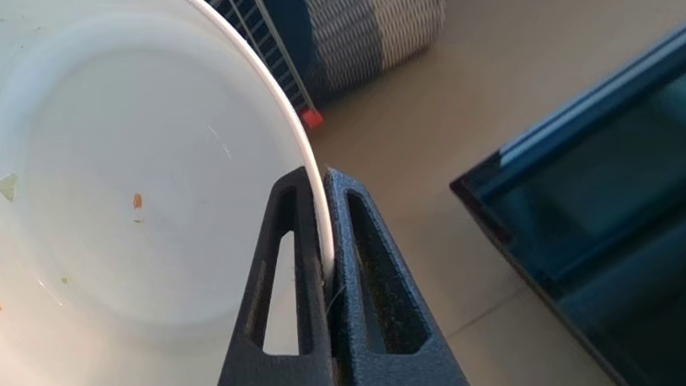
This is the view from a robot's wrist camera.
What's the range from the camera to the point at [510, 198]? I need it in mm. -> Estimated at 771 mm.
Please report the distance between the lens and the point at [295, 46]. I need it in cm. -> 91.6 cm from the camera.
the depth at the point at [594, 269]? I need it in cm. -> I'd estimate 67.9 cm.
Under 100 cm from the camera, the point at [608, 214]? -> yes
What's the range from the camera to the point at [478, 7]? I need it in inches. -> I'd estimate 44.6 in.
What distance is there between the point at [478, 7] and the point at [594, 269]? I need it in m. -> 0.647 m
